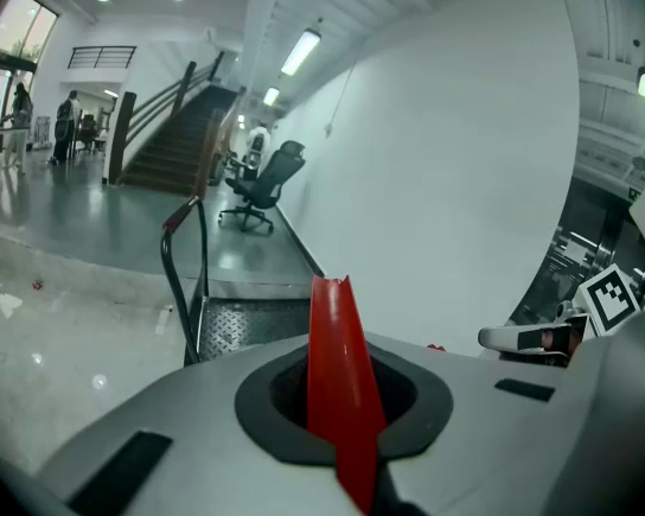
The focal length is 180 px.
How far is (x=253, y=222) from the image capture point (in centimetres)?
236.4

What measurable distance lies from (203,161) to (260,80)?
9.383ft

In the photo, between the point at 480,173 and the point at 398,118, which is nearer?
the point at 480,173

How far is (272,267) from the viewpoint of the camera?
1564mm

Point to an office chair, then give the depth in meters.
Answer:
[261,180], 1.810 meters

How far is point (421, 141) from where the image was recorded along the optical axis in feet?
2.653

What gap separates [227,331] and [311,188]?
167.0 cm

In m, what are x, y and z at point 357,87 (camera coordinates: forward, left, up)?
(1.372, -0.346, 1.756)

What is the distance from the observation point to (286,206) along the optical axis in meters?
2.693

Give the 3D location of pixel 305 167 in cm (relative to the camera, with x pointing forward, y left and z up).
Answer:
(224.7, 24.1, 121.4)

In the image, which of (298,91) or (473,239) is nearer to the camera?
(473,239)

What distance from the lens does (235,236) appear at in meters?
1.840

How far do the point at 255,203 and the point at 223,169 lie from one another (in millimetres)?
2884

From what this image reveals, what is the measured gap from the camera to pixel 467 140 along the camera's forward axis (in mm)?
587

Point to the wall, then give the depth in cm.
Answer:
(421, 174), 81.6 cm

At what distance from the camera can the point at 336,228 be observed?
1.477 metres

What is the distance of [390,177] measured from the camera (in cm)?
100.4

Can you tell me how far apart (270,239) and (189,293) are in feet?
3.675

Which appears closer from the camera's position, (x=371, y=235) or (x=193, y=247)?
(x=371, y=235)
